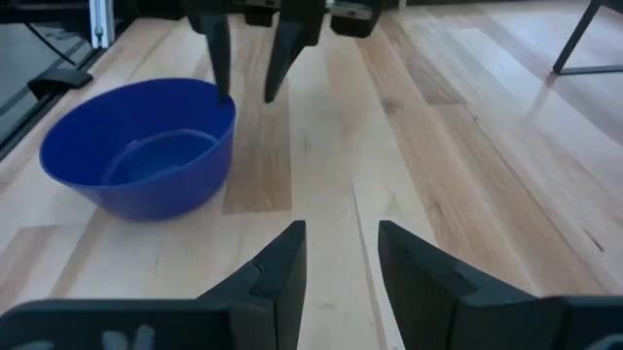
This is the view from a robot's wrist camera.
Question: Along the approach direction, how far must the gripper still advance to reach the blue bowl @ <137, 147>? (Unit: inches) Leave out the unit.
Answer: 5.7

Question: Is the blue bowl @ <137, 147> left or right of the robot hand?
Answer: left

